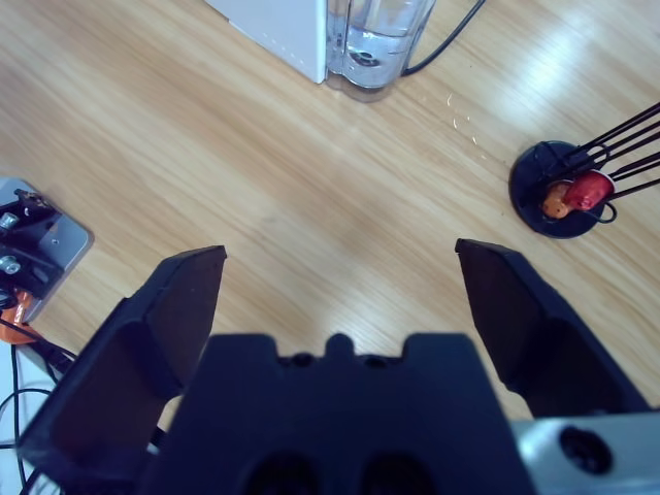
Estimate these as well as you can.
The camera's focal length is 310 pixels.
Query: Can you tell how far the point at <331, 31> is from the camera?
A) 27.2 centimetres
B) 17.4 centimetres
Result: A
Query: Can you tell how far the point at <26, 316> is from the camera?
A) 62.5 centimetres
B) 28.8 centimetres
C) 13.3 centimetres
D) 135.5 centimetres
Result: B
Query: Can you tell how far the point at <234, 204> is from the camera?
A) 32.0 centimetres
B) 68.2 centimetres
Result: A
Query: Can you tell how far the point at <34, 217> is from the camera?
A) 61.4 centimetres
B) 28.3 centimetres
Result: B
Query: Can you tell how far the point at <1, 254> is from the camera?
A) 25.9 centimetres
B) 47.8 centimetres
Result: A
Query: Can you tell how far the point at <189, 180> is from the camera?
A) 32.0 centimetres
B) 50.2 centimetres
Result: A
